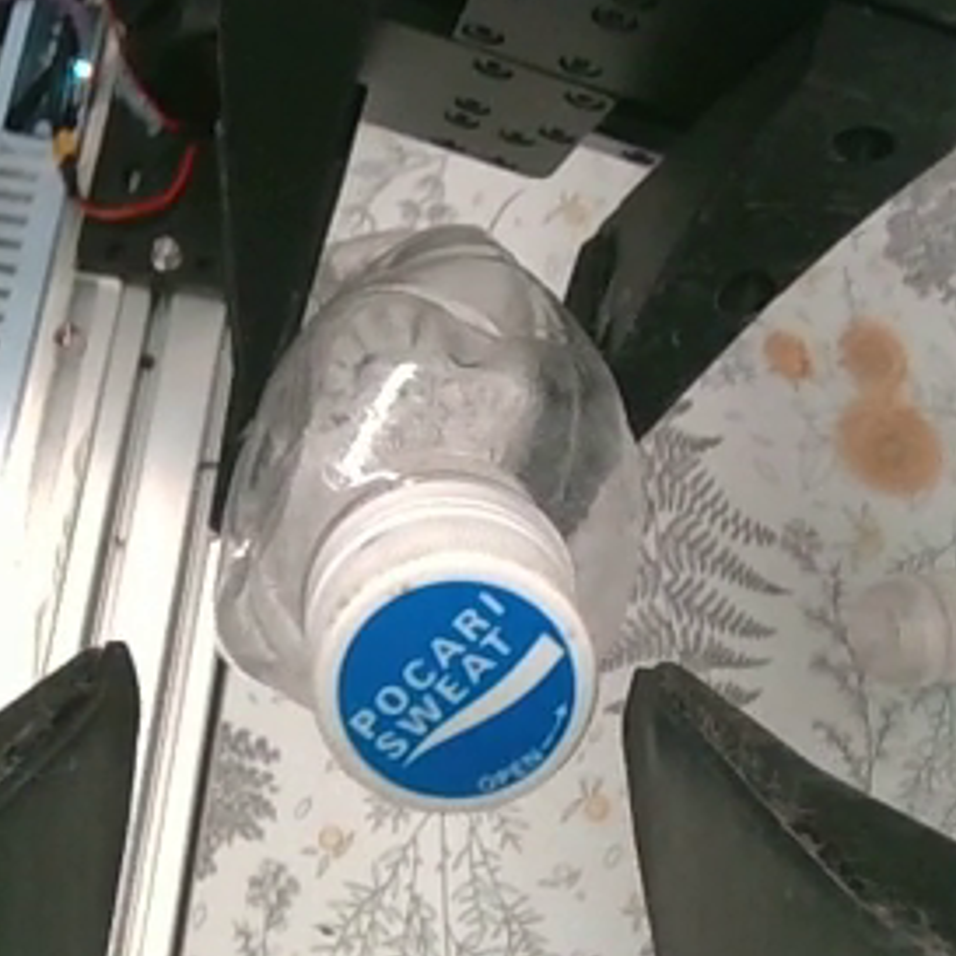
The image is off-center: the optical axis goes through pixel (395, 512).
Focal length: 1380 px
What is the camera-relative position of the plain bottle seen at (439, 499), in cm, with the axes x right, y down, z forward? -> 0.5, -0.2, 15.4
